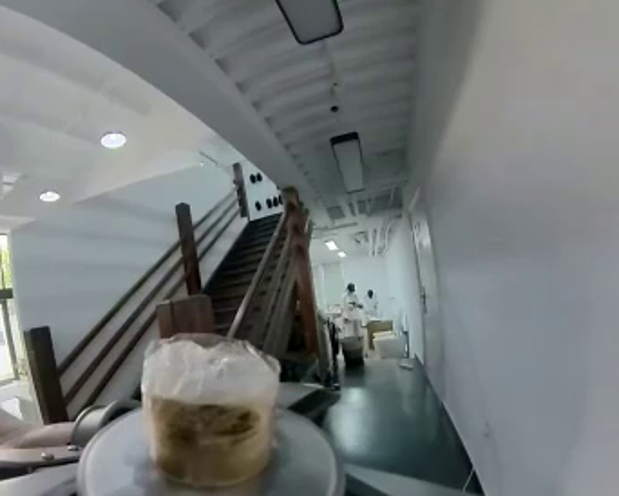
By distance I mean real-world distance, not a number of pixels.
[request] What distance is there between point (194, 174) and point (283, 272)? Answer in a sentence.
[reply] The Euclidean distance from point (194, 174) to point (283, 272) measures 2.74 m.
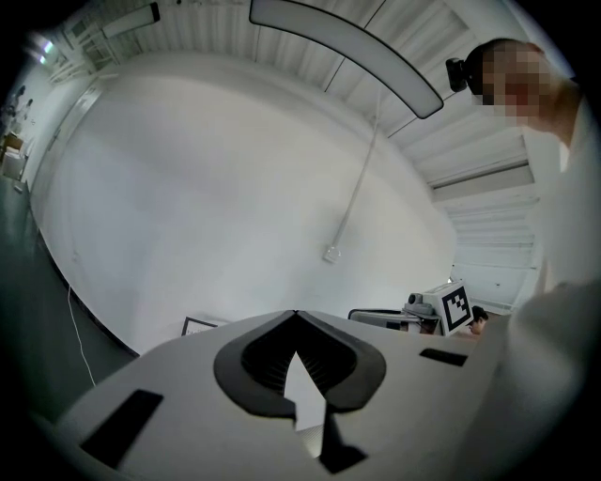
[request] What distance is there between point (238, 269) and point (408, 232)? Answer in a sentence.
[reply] The Euclidean distance from point (238, 269) to point (408, 232) measures 1.32 m.
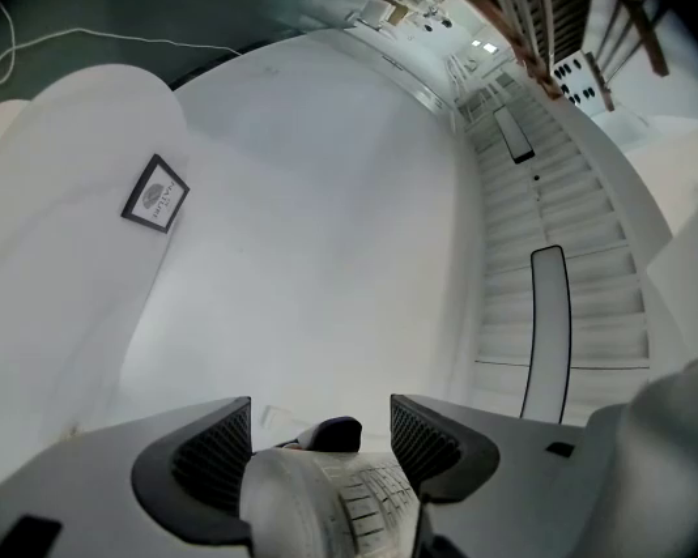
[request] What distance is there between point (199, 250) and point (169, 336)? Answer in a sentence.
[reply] The Euclidean distance from point (199, 250) to point (169, 336) measures 0.32 m.
